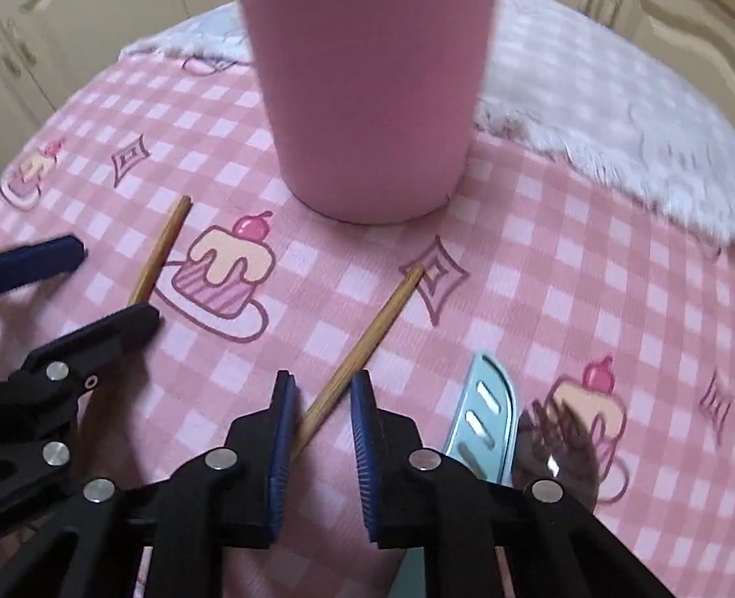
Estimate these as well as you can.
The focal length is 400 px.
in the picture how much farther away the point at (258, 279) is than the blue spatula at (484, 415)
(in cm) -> 2.1 cm
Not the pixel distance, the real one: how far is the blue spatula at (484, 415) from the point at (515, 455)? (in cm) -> 1.8 cm
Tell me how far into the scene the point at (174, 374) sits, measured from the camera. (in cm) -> 12.8 cm
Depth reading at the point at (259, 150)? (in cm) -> 17.0 cm
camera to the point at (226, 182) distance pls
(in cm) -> 16.2 cm
